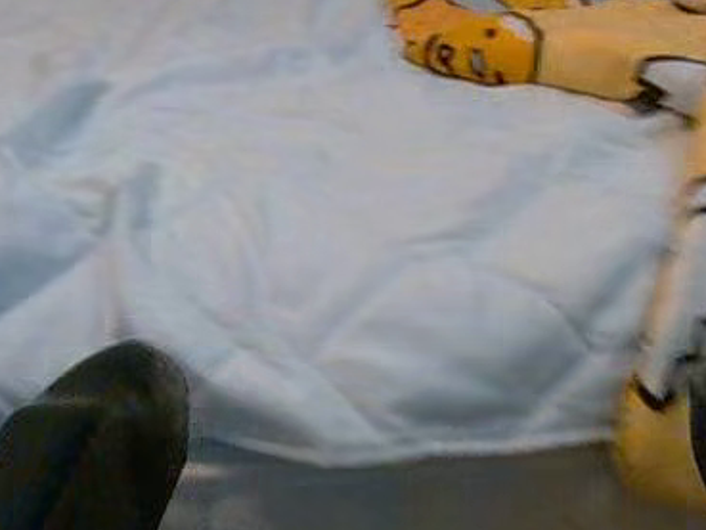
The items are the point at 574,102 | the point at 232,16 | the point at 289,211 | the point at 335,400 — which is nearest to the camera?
the point at 335,400

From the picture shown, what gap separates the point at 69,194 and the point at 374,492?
235mm

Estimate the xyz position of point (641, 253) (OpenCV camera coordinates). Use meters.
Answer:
(0.160, -0.006, 0.421)

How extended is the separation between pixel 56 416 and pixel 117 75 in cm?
55.9

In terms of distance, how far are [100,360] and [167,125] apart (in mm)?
451

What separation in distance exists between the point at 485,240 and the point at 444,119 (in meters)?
0.14

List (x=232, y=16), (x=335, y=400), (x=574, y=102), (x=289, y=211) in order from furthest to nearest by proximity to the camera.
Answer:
(x=232, y=16) > (x=574, y=102) > (x=289, y=211) > (x=335, y=400)

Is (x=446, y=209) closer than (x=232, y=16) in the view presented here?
Yes

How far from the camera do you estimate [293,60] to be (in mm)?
630

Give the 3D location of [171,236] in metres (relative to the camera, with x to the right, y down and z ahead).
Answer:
(-0.097, -0.015, 0.420)

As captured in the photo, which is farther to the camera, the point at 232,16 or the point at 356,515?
the point at 232,16

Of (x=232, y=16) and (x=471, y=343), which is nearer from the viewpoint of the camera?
(x=471, y=343)

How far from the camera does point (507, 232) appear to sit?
433 millimetres

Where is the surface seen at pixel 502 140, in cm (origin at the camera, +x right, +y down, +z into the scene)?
(9.9, -8.2, 51.2)

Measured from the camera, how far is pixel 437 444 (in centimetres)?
37.1

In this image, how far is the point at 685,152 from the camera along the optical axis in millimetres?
479

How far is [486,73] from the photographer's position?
60.8 cm

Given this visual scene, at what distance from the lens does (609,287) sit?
409 mm

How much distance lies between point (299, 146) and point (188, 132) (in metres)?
0.07

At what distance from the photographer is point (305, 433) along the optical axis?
0.36 m

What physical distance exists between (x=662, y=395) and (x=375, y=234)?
0.17 m

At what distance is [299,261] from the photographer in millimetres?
411

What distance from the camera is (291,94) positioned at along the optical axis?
0.57 m
